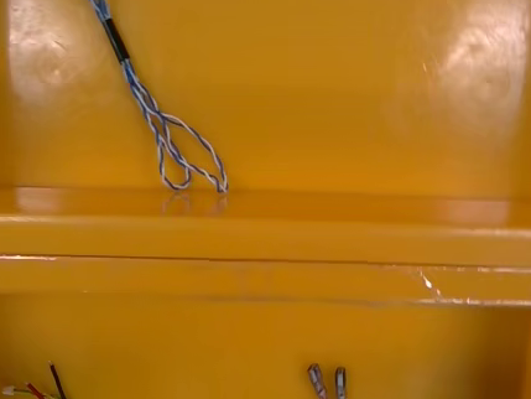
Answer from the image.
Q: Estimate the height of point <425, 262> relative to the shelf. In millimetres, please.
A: 63 millimeters
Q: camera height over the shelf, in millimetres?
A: 240 millimeters
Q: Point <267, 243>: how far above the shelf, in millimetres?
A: 64 millimeters
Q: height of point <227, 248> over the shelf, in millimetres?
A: 65 millimeters
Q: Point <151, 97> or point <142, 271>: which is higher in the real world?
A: Point <142, 271>
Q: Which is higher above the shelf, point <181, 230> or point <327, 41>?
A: Point <181, 230>
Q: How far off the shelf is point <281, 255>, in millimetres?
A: 64 millimeters
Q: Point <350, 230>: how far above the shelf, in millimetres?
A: 62 millimeters
